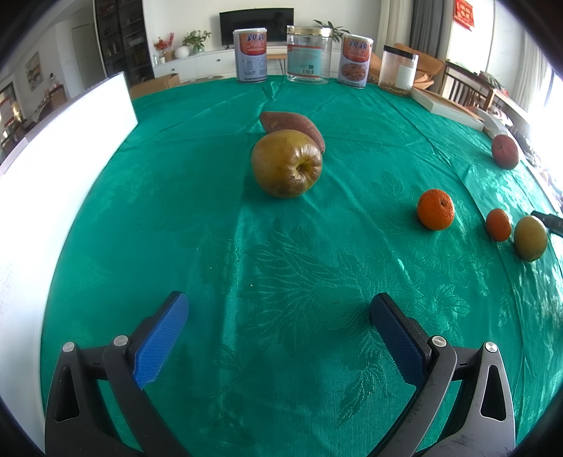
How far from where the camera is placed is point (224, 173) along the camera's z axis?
0.174 metres

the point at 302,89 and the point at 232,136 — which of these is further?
the point at 302,89

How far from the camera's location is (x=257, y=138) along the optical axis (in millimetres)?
207

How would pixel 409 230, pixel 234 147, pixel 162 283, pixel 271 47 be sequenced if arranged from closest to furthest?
pixel 162 283 < pixel 409 230 < pixel 234 147 < pixel 271 47

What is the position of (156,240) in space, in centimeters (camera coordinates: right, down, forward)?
(-8.5, 0.5, 13.4)

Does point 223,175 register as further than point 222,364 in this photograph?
Yes

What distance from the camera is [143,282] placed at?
0.377 ft

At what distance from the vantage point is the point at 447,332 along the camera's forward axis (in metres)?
0.093

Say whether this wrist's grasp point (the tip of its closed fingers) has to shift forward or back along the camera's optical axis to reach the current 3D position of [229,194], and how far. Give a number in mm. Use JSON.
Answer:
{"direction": "forward", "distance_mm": 28}

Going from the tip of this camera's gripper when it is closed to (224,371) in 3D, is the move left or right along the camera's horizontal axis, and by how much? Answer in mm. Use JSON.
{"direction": "left", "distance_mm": 26}

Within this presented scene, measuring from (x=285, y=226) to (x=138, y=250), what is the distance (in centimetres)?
10.4

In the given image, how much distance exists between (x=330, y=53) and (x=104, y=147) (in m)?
0.419

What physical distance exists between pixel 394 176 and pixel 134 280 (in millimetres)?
223

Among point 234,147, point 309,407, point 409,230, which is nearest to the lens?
point 309,407

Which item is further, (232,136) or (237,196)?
(232,136)

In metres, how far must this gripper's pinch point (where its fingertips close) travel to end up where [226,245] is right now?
0.042

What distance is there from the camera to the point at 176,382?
82 millimetres

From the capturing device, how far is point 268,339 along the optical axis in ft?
0.324

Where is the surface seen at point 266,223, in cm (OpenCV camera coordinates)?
(-0.8, -0.6, 14.2)

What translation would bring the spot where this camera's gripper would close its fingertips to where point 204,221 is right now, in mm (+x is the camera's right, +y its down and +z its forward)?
(-51, -43, 13)

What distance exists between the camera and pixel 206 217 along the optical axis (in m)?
0.145

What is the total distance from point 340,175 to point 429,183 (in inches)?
3.85

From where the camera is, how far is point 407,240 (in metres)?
0.133

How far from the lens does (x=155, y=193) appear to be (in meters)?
0.162

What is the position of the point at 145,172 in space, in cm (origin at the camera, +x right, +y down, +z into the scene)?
(-13.3, -6.1, 18.2)

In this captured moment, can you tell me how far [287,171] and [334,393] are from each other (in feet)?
0.411

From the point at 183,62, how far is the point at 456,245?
2866 mm
